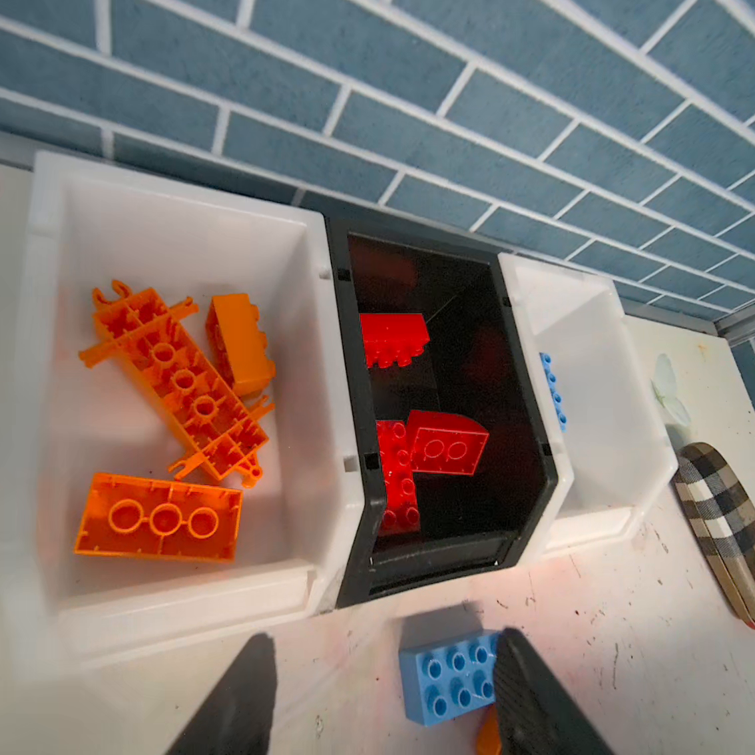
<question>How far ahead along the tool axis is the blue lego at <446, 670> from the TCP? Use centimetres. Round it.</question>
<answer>It's 9 centimetres.</answer>
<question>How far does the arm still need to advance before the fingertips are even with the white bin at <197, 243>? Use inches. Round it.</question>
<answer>Looks like 6 inches.</answer>
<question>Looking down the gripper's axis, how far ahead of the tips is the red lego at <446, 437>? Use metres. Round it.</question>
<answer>Around 0.17 metres to go.</answer>
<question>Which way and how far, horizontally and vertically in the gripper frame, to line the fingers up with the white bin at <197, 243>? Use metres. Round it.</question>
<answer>In the gripper's frame, pointing the fingers straight at the white bin at <197, 243> calls for a shift of 0.09 metres to the left and 0.05 metres up.</answer>
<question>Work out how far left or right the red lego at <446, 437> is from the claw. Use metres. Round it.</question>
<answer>Roughly 0.04 metres to the right for the red lego at <446, 437>.</answer>
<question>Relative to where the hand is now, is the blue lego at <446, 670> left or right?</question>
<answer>Right!</answer>
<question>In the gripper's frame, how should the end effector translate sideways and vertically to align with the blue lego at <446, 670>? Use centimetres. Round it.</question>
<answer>In the gripper's frame, pointing the fingers straight at the blue lego at <446, 670> calls for a shift of 3 centimetres to the right and 15 centimetres down.</answer>
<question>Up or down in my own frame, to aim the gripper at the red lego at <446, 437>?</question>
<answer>For pointing at the red lego at <446, 437>, the required vertical shift in the end effector's frame is down.</answer>
